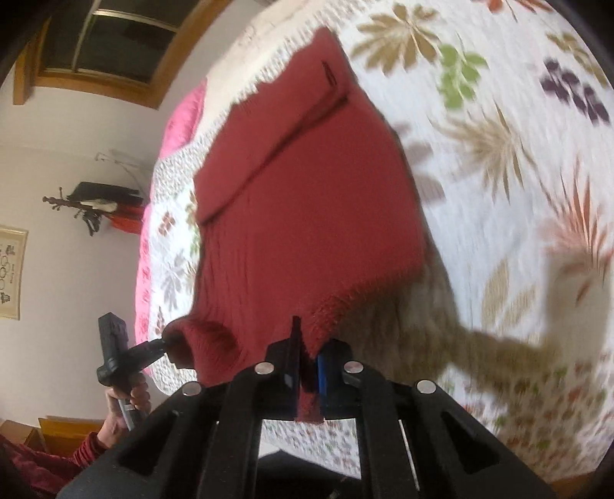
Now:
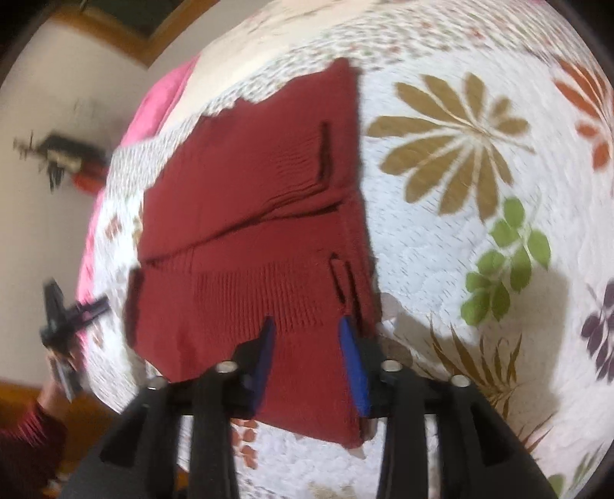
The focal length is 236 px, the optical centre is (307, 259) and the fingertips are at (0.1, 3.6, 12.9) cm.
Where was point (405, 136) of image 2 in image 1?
[372, 47]
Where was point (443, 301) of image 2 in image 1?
[431, 107]
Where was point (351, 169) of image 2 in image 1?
[348, 76]
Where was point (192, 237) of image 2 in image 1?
[247, 171]
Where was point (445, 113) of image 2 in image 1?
[388, 27]
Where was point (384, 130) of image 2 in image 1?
[359, 50]
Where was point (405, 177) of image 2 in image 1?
[380, 66]
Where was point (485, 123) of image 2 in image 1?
[411, 20]
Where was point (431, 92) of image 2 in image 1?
[376, 22]
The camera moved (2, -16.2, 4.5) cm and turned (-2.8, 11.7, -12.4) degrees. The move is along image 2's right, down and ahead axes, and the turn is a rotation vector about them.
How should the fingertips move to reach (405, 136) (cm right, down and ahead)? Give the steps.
In image 1: (372, 47)
Lens distortion: too large to triangulate
Estimated depth ≈ 16.4 cm
Right of the camera ≈ 8.2 cm
Down from the camera ≈ -10.2 cm
From the fingertips = (right, down, depth) − fingertips = (8.2, -10.2, 16.4) − (0.1, 3.6, 12.9) = (8.1, -13.8, 3.5) cm
Between the fingers? no
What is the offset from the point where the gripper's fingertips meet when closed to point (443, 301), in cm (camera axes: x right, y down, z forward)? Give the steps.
In image 1: (431, 107)
Lens distortion: too large to triangulate
Estimated depth ≈ 14.6 cm
Right of the camera ≈ 9.7 cm
Down from the camera ≈ 2.9 cm
From the fingertips = (right, down, depth) − fingertips = (9.7, 2.9, 14.6) − (0.1, 3.6, 12.9) = (9.6, -0.7, 1.7) cm
Between the fingers? no
